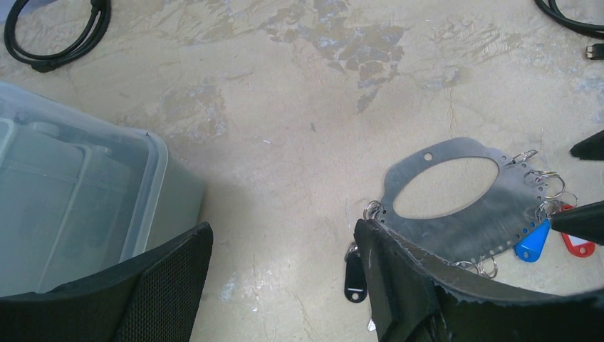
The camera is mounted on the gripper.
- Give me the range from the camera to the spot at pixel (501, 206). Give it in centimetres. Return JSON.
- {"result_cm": 29.5}
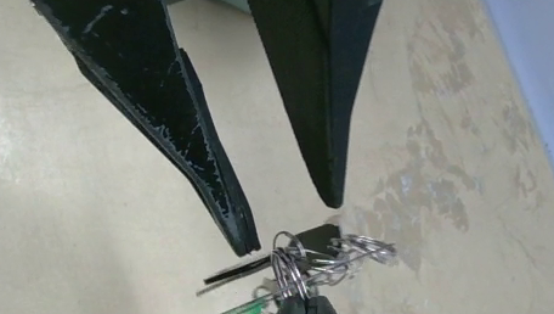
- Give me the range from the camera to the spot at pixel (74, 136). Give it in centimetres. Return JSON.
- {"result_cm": 41.8}
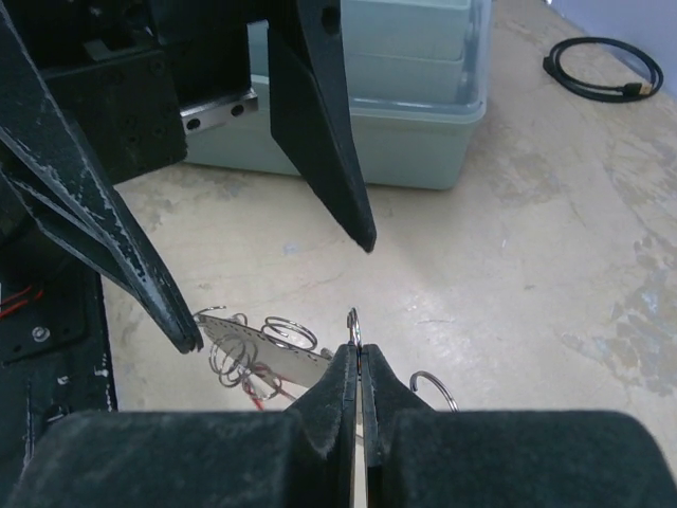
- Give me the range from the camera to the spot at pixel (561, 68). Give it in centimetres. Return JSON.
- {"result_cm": 60.0}
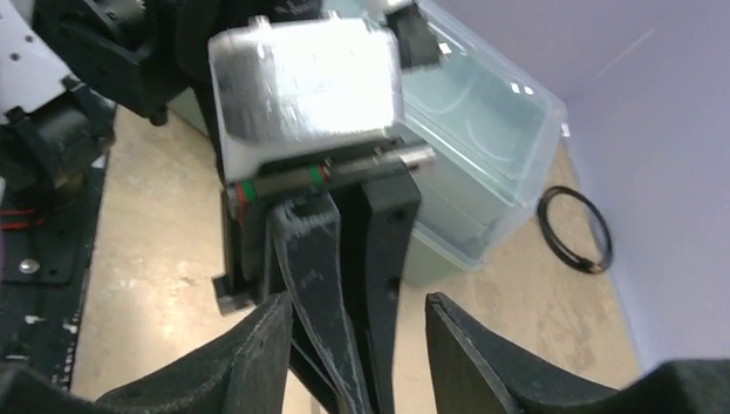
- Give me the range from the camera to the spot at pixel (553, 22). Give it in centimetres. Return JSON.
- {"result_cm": 77.0}
